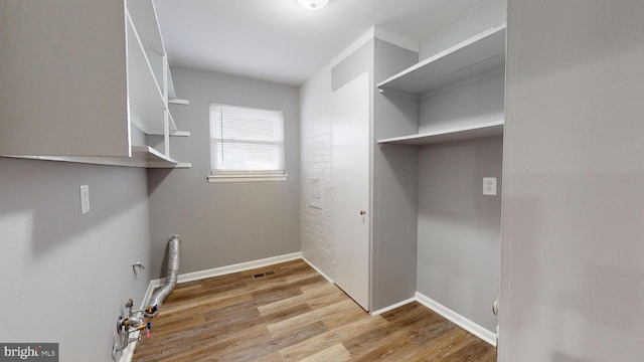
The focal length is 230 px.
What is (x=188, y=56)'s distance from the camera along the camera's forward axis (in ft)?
8.01

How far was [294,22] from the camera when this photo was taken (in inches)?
74.4

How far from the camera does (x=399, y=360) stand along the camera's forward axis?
5.18 ft

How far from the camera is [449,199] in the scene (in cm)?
198

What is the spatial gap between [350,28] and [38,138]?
2073 millimetres

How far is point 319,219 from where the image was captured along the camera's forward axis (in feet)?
9.64

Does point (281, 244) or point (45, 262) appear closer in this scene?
point (45, 262)

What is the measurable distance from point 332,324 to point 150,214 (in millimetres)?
2250

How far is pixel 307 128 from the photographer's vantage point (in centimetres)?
314

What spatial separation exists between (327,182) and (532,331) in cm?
226

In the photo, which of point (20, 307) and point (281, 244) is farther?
point (281, 244)

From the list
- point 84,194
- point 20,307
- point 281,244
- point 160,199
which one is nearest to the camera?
point 20,307

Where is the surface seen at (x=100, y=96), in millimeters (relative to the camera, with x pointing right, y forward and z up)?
(-557, 583, 213)

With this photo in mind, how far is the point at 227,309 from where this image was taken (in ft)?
7.15

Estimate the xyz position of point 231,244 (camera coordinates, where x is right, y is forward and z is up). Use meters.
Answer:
(-1.15, 2.97, -0.82)

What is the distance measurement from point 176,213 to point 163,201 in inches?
7.6

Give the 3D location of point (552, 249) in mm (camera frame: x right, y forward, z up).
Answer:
(508, 511, -152)

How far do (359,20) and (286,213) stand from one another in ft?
7.90

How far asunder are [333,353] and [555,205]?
5.54 ft

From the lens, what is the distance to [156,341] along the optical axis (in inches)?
69.2

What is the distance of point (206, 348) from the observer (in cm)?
170

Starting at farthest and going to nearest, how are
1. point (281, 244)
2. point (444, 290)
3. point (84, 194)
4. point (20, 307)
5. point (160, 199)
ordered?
1. point (281, 244)
2. point (160, 199)
3. point (444, 290)
4. point (84, 194)
5. point (20, 307)

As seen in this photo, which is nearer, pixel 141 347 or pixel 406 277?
pixel 141 347
